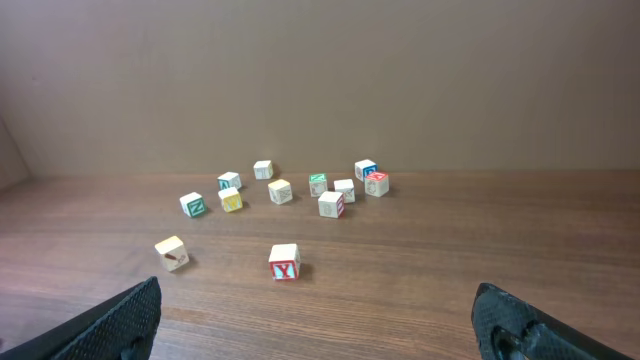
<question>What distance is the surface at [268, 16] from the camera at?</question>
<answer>Roughly 55.6 centimetres.</answer>
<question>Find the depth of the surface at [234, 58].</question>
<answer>Approximately 60.7 centimetres.</answer>
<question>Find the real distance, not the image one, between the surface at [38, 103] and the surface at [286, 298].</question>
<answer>approx 83.2 centimetres</answer>
